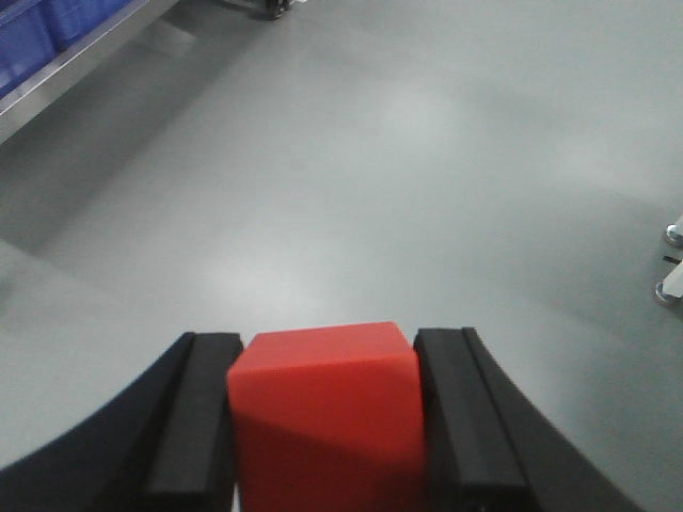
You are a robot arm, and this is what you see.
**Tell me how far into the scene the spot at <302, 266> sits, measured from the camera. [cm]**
Depth: 133 cm.

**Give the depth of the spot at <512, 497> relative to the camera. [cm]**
Approximately 7 cm.

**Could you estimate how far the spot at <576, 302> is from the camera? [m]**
Estimated at 1.27 m.

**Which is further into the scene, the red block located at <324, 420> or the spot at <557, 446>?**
The red block located at <324, 420> is deeper.

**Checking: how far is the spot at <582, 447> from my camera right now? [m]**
Close to 1.07 m.

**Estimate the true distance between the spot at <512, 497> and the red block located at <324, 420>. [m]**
It's about 0.04 m.

